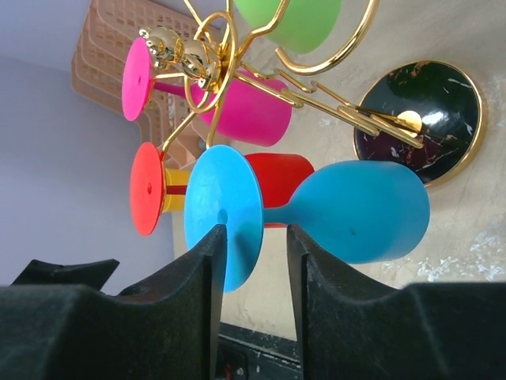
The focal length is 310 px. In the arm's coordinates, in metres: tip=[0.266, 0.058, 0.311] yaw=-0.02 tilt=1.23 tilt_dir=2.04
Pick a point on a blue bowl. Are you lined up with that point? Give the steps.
Blue bowl: pixel (364, 209)
Where the gripper would land if lowered straight down: (342, 225)
Error right in the image ≈ 0.006 m
Error up in the image ≈ 0.010 m
Image right, in the arm's axes = (cos(yaw), sin(yaw)) = (cos(-0.02), sin(-0.02)) = (1.000, -0.020)
Image up, in the arm's axes = (-sin(yaw), cos(yaw)) = (0.020, 1.000)
Move = error right · image right + error up · image up = 0.006 · (1.000, -0.020) + 0.010 · (0.020, 1.000) = (0.006, 0.010) m
Target = tip + move = (0.266, 0.058) + (0.006, 0.010) = (0.272, 0.068) m
Length of the move = √(0.006² + 0.010²) = 0.012 m
Lined up (within 0.02 m)? 0.012 < 0.02, so yes
